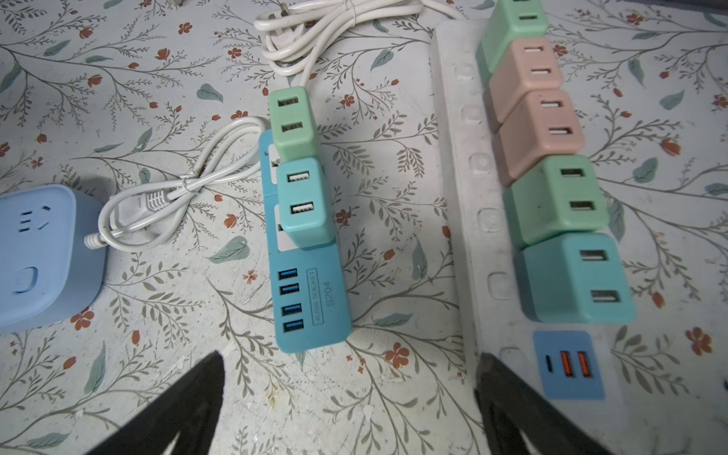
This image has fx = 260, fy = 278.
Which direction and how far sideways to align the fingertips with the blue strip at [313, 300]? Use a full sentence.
The sideways correction needed to align the end effector with the blue strip at [313, 300] is 23 mm to the left.
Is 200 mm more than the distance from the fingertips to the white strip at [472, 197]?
yes
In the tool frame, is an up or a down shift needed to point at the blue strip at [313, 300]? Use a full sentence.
To aim directly at the blue strip at [313, 300], the end effector must shift, in its own frame, down.
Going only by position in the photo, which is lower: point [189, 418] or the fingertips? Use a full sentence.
Point [189, 418] is lower in the photo.
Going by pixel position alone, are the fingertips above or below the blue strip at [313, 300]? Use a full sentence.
In the photo, the fingertips are below the blue strip at [313, 300].
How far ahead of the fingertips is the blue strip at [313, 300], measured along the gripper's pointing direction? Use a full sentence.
For the fingertips to be even with the blue strip at [313, 300], the arm must advance 67 mm.
